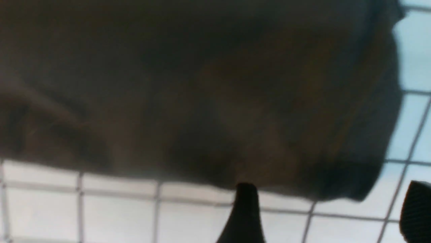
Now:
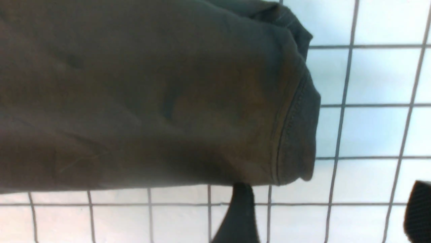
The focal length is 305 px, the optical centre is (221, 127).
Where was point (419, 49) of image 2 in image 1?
out of view
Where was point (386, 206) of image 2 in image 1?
out of view
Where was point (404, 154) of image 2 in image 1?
out of view
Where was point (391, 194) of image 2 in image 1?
out of view
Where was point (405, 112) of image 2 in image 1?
out of view
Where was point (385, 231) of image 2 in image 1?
out of view
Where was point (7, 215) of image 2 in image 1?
out of view
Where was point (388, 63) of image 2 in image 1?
out of view
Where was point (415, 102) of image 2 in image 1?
out of view
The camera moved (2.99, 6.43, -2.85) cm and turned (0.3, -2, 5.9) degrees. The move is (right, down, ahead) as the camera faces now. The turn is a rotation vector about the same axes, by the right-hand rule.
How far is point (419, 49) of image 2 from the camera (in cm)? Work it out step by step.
In image 1: out of view, so can't triangulate
Depth ≈ 20.0 cm
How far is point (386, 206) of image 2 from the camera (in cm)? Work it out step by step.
In image 1: out of view, so can't triangulate
Depth ≈ 24.1 cm
